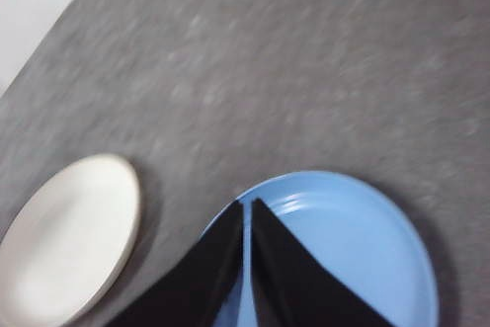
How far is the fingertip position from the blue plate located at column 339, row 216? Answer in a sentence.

The blue plate located at column 339, row 216 lies roughly 0.254 m from the fingertips.

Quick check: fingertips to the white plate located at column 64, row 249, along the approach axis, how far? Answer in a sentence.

Projected onto the approach axis, the distance from the fingertips to the white plate located at column 64, row 249 comes to 0.304 m.

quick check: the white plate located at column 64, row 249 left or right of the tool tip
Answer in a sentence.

Relative to the end effector, the white plate located at column 64, row 249 falls on the left.

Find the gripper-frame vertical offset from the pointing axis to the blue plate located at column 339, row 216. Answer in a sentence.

In the gripper frame, the vertical correction needed to align with the blue plate located at column 339, row 216 is 0.140 m down.

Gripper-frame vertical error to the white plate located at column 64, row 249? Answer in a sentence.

In the gripper's own frame, the vertical correction needed to align with the white plate located at column 64, row 249 is 0.257 m down.

